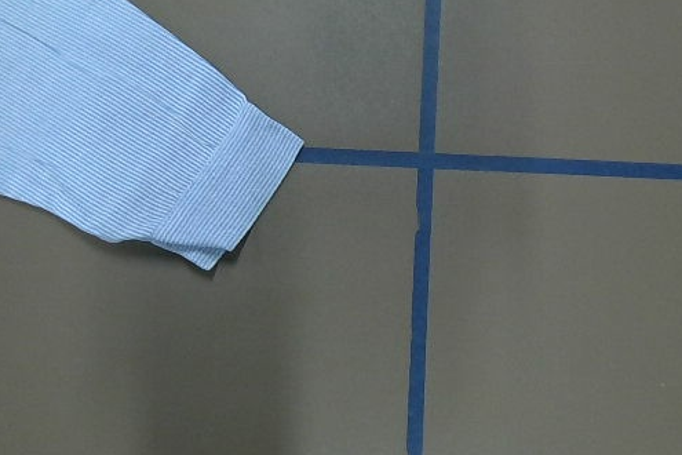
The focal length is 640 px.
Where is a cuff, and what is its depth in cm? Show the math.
Pixel: (214, 213)
Edges: (183, 256), (278, 123)
Apparent size = sqrt((278 - 183)^2 + (256 - 123)^2) = 163 px
Actual size ≈ 10.1 cm
Depth = focal length * actual size / apparent size = 640 * 10.1 / 163 = 39.7 cm
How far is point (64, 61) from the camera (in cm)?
40.2
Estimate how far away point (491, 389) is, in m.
0.393
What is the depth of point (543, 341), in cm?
39.6
